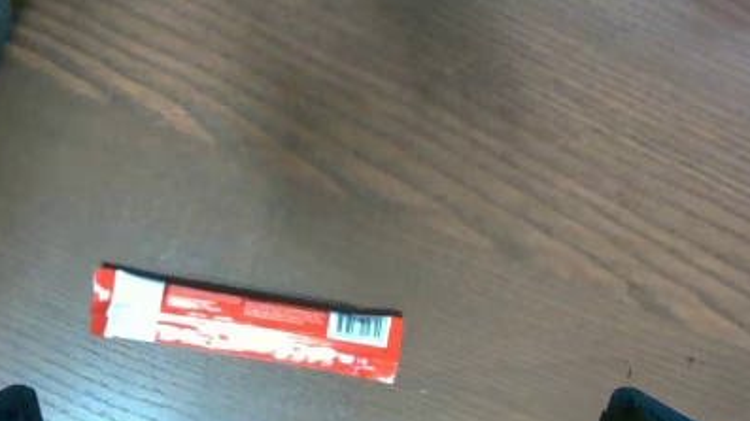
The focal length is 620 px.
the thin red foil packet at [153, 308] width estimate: 3.3 centimeters.
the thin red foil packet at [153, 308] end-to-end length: 15.9 centimeters.
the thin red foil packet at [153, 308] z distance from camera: 31.2 centimeters.
